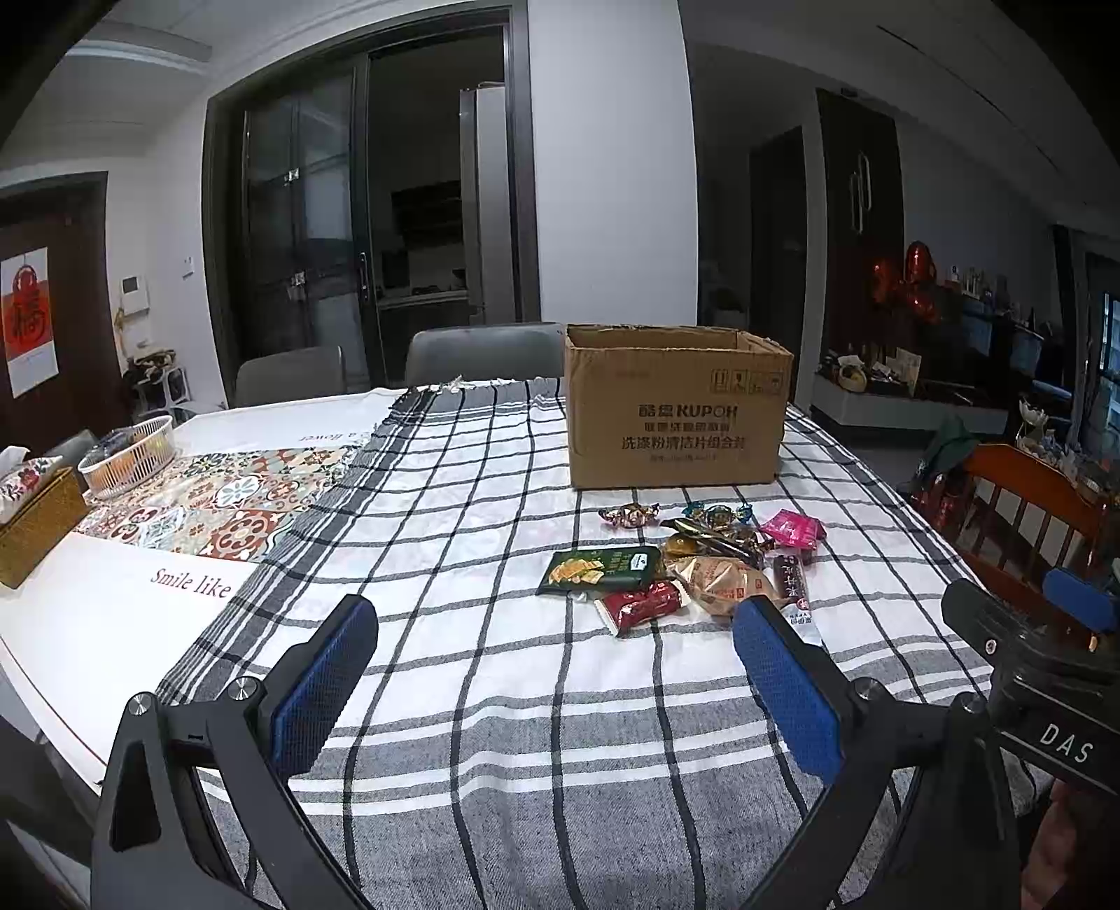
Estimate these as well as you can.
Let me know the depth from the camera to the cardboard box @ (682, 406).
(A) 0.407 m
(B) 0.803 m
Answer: A
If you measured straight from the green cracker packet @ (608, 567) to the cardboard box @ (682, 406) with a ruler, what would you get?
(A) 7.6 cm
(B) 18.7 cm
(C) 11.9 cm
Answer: B
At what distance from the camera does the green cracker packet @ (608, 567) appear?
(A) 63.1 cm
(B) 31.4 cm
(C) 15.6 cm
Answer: B
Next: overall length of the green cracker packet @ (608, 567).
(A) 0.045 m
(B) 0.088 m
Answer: B
